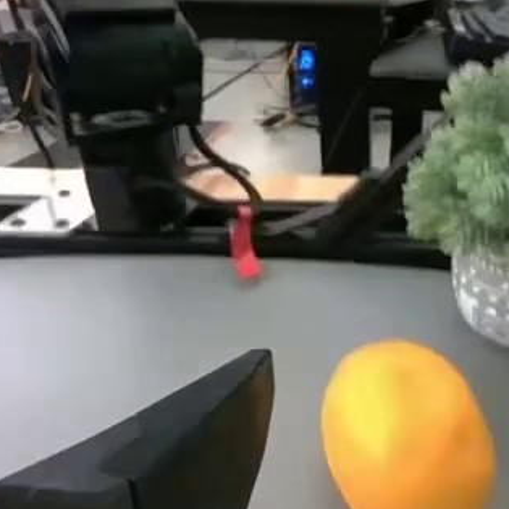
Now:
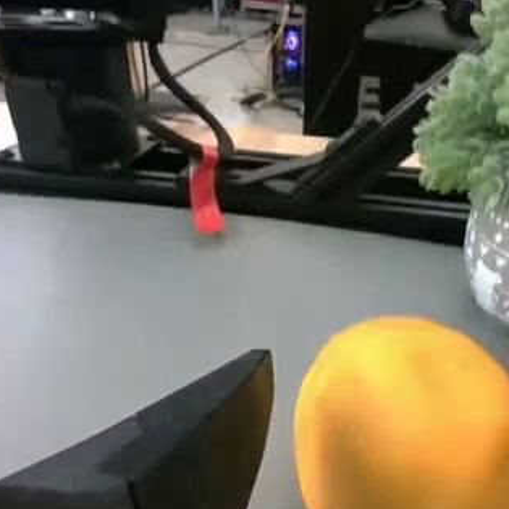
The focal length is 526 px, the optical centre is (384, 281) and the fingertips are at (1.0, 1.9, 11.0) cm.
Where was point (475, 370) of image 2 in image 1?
[439, 380]
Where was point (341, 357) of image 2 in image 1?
[345, 375]
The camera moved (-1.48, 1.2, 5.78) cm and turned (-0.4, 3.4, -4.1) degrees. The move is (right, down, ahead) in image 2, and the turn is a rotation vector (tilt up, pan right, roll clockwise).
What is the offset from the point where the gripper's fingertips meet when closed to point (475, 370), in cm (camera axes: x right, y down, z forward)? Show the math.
Same point in image 1: (439, 380)
Lens distortion: small
Without the rotation = (439, 380) rotated by (0.4, -3.4, 4.1) degrees = (401, 378)
Disparity in x = 401 − 475 = -74 px
Pixels from centre = 401 − 384 = 17 px
Depth = (focal length × move right − pixels from centre × move ahead) ÷ disparity = (526 × (-1.48) − 17 × 5.78) ÷ (-74) = (-778.48 − 98.26) ÷ (-74) = -876.74 ÷ (-74) = 11.8 cm
Right of the camera = (x − centre x) × depth ÷ focal length = (475 − 384) × 11.8 ÷ 526 = 2.0 cm
Down from the camera = (y − centre y) × depth ÷ focal length = (370 − 281) × 11.8 ÷ 526 = 2.0 cm
From the fingertips = (right, down, depth) − fingertips = (2.0, 2.0, 11.8) − (1.0, 1.9, 11.0) = (1.0, 0.1, 0.8) cm
Between the fingers? maybe
